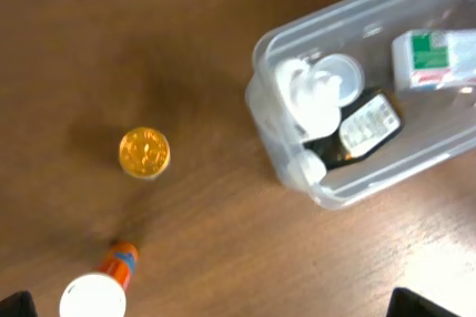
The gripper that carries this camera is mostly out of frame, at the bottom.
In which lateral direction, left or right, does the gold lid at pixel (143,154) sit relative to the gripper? Left
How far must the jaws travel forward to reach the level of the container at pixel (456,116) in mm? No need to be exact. About 292 mm
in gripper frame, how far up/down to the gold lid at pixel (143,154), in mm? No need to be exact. Down 32 mm
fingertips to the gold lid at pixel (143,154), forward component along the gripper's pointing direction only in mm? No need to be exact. About 191 mm
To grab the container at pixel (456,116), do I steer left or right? Right
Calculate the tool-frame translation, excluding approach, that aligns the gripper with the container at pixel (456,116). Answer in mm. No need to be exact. Right 250 mm, then down 29 mm
